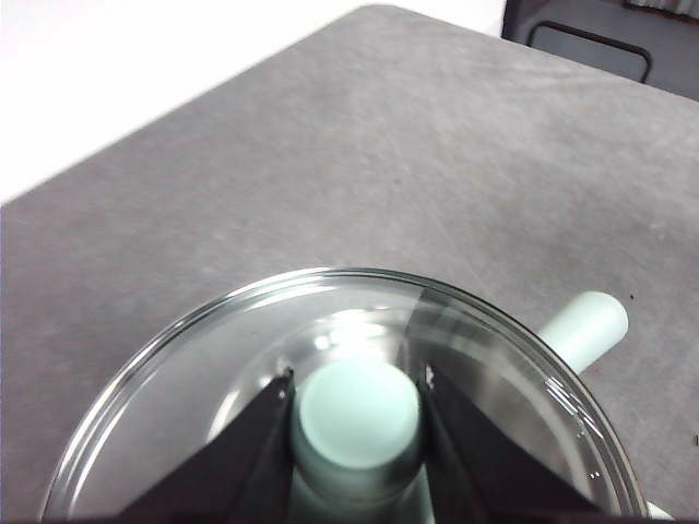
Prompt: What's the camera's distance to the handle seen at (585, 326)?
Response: 265 millimetres or so.

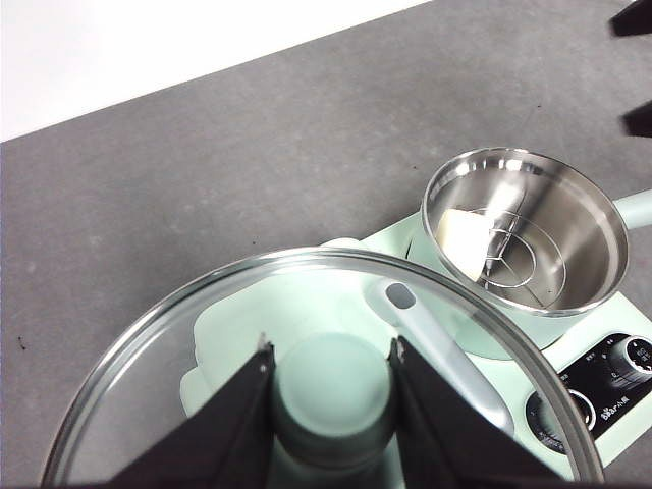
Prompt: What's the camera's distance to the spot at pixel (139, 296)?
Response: 457 millimetres or so.

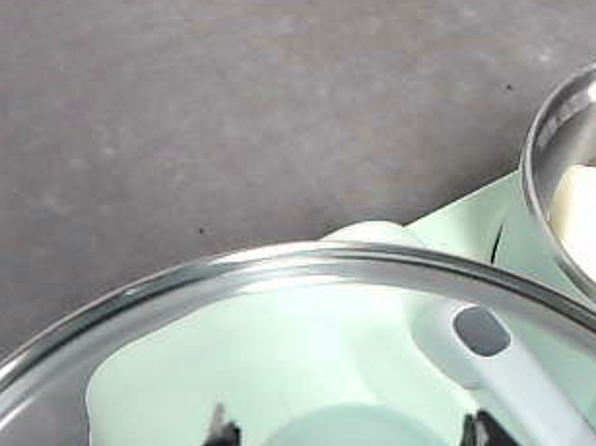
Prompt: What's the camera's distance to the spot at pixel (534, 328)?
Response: 181 millimetres or so.

